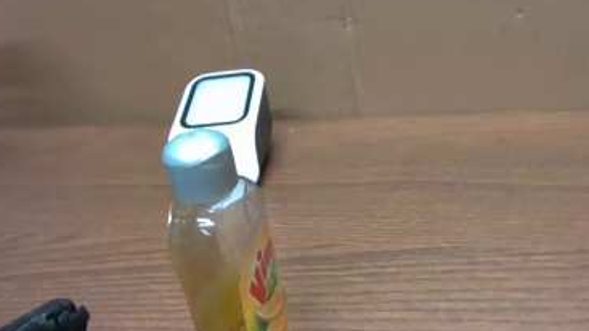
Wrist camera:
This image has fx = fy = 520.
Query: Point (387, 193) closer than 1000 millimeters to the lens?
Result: yes
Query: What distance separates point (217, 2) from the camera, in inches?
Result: 25.3 inches
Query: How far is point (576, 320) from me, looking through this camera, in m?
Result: 0.310 meters
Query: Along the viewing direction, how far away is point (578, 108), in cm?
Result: 55.6 centimeters
